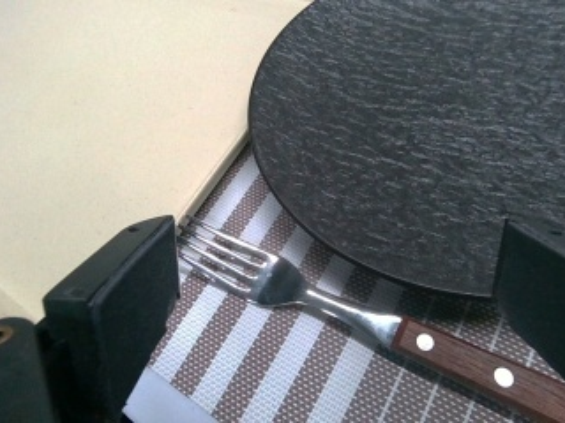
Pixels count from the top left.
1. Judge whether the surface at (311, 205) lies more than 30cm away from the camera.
no
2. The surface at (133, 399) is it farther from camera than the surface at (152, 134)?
no
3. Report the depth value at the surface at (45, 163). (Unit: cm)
23.9cm
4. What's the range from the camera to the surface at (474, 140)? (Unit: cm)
17.6cm
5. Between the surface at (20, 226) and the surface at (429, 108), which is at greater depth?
the surface at (20, 226)
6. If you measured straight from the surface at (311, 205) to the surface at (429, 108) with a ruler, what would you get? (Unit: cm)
8.2cm
